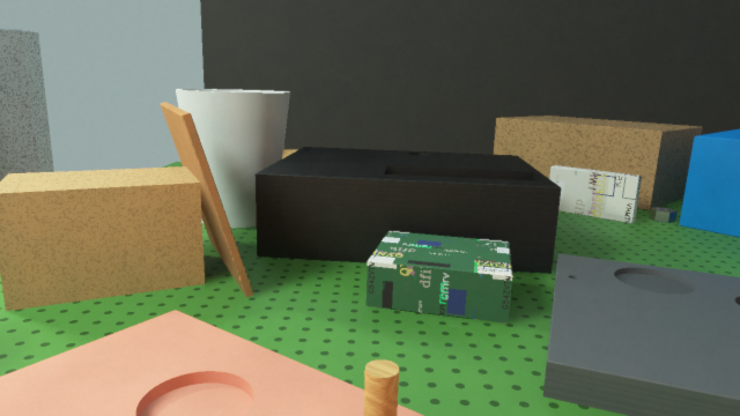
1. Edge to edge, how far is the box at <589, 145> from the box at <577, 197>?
Approx. 2.3 inches.
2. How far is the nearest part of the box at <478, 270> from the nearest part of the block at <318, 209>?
Approx. 0.5 inches.
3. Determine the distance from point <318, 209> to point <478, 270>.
Approx. 4.9 inches.
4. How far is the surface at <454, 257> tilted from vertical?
Approx. 90°.
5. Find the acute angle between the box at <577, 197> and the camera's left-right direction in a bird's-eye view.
Approx. 39°.
